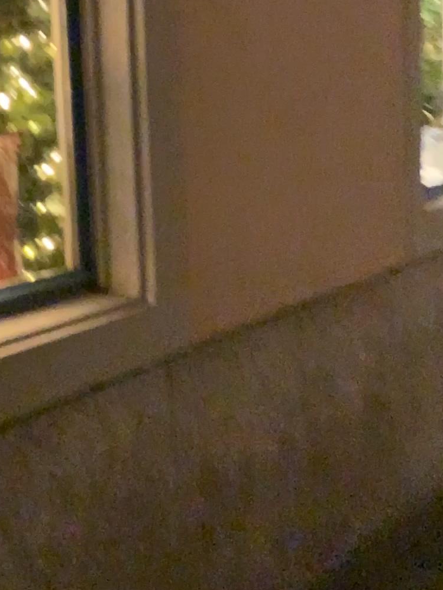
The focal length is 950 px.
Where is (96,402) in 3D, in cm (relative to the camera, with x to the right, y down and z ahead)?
(-27, 23, 205)

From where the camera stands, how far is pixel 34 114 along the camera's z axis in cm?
221

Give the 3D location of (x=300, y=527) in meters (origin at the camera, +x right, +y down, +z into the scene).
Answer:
(0.22, 0.65, 2.79)

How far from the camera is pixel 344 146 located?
2.94 meters

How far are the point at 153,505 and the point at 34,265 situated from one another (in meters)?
0.61

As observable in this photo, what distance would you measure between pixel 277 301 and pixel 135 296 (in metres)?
0.61

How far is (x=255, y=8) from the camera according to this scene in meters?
2.48

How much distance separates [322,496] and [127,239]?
3.71ft

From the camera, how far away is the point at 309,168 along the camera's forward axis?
9.09ft

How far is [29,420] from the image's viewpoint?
6.20 ft

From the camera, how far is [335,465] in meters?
2.95

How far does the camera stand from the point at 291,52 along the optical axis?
2.65 m

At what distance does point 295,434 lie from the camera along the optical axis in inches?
108

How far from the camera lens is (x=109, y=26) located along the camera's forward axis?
2.09 m

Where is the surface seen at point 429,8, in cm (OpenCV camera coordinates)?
(90, -123, 401)
